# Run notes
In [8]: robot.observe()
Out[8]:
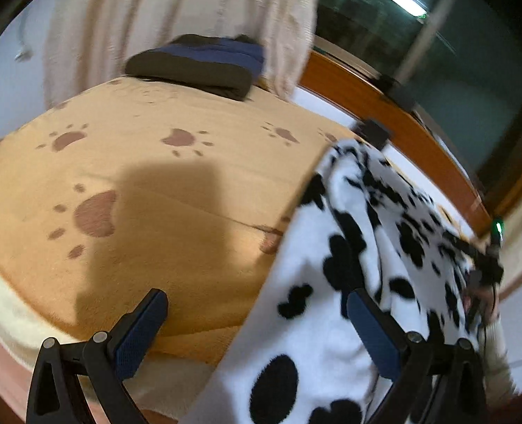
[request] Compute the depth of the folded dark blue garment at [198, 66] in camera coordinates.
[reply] 12.4 inches
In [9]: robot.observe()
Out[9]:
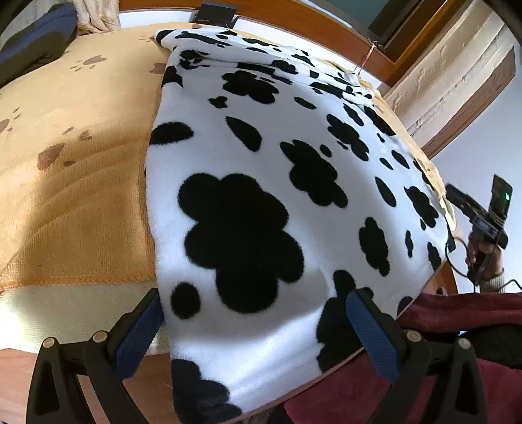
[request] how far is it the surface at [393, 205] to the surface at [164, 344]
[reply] 10.7 inches
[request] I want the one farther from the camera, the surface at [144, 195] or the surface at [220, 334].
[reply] the surface at [144, 195]
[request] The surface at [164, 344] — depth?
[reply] 3.5 inches
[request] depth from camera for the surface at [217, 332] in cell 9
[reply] 3.3 inches
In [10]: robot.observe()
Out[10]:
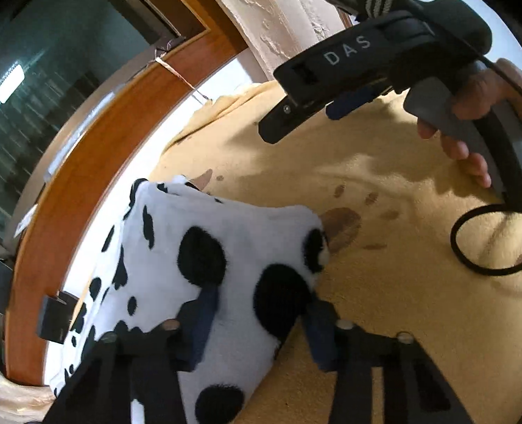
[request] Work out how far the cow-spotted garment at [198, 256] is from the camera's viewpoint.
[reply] 5.4 inches
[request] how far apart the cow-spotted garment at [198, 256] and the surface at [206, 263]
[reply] 0.4 inches
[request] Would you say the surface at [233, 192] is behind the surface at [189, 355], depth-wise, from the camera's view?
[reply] yes
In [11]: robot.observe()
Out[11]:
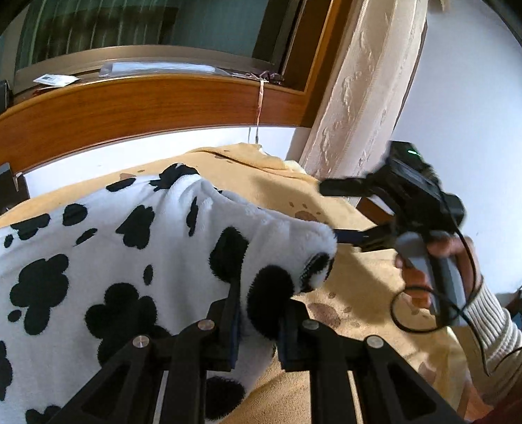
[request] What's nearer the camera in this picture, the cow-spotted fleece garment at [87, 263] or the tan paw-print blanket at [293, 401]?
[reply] the tan paw-print blanket
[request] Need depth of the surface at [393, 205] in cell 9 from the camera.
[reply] 9.1 inches
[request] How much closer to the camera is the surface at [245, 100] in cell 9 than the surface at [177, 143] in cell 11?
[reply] 7.0 inches
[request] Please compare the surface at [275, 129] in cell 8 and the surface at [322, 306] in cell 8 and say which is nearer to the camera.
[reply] the surface at [322, 306] in cell 8
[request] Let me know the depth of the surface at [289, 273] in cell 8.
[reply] 5.4 inches
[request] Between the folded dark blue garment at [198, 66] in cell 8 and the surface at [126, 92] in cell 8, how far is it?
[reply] 5.4 inches
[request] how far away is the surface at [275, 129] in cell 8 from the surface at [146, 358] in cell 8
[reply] 13.6 inches
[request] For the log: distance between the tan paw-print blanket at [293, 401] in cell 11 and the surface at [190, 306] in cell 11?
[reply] 4.5 inches
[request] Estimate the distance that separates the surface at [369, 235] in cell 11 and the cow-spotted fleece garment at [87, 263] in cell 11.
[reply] 13.4 inches
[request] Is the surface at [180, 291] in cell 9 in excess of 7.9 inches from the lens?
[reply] no
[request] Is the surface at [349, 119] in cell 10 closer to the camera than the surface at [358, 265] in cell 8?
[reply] no
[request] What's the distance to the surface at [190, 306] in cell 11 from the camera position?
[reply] 5.4 inches
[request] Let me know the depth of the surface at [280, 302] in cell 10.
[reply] 4.2 inches
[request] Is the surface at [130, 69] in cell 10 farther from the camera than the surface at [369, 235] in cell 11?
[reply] yes
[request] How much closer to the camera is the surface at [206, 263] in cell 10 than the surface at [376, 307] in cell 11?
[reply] 3.7 inches
